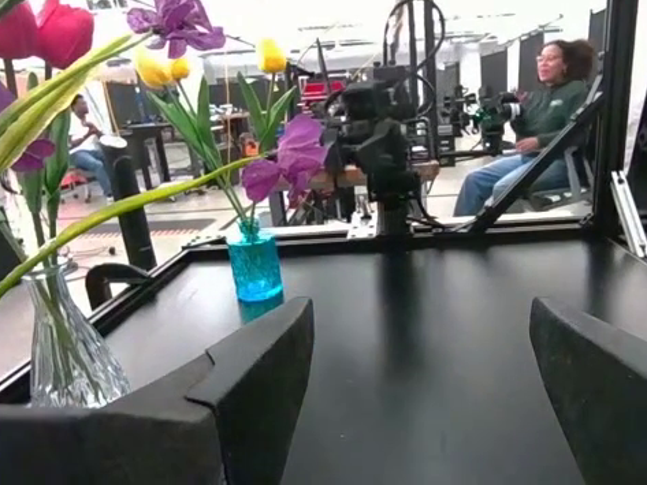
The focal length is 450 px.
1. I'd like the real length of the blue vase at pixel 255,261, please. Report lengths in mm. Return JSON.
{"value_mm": 107}
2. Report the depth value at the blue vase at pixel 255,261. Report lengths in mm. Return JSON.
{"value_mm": 585}
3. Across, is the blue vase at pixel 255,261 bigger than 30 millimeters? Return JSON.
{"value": true}
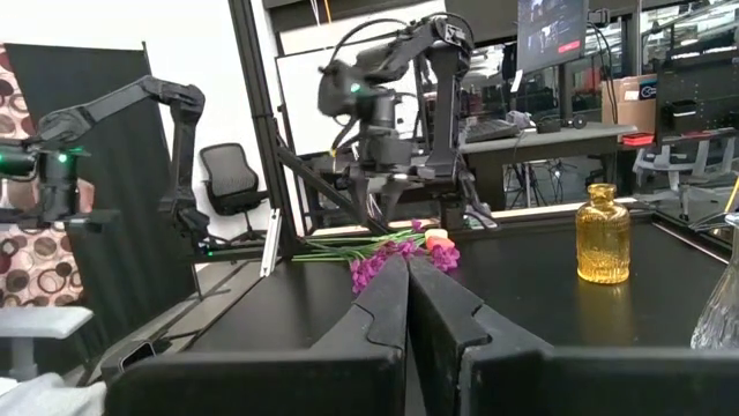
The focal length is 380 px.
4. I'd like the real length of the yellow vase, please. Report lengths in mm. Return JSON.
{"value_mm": 136}
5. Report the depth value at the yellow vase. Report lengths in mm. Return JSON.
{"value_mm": 496}
